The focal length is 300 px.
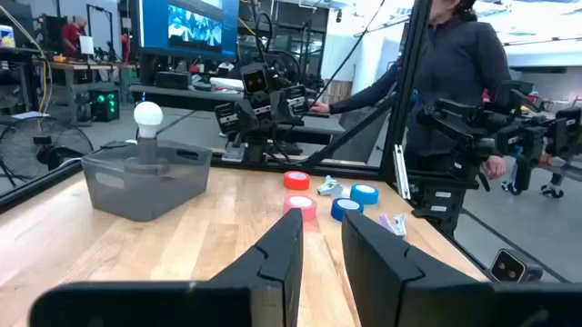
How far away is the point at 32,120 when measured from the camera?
2279 millimetres

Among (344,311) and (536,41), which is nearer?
(344,311)

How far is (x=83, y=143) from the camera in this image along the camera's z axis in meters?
2.322

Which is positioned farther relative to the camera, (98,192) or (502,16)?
(502,16)

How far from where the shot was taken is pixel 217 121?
1.882 feet

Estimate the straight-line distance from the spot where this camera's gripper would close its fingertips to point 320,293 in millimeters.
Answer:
283

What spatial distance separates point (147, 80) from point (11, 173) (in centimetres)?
204.7

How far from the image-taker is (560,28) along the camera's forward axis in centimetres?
397.0

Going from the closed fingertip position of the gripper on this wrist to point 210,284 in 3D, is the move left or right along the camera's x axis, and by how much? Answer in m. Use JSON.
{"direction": "left", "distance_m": 0.020}

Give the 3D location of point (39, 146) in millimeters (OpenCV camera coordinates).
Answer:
(-1896, -149, 2176)

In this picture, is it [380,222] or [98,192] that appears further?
[380,222]

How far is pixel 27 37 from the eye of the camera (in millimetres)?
3730

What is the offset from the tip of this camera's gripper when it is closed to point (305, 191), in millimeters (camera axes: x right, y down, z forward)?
(17, 37, 559)

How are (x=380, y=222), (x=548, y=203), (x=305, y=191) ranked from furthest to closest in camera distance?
(x=548, y=203) > (x=305, y=191) > (x=380, y=222)

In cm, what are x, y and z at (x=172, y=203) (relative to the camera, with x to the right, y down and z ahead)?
(-21.2, 6.4, 51.6)

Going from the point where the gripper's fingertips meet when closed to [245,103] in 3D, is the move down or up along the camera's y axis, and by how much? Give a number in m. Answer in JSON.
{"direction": "up", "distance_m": 0.140}

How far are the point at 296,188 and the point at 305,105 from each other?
0.619 feet

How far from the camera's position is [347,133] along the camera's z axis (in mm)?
760

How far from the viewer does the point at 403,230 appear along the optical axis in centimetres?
52.0

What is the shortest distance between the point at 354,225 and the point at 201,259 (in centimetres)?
34.7

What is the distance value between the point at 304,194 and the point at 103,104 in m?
4.936

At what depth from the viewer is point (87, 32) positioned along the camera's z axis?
4228 millimetres

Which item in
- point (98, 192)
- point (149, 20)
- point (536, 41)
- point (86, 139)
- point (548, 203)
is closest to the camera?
point (98, 192)

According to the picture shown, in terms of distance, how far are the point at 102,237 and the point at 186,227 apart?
0.114 metres

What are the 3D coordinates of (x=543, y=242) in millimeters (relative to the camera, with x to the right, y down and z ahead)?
(2065, 631, 2405)

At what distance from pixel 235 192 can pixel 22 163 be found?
99.11 inches

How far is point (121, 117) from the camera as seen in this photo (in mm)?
4821
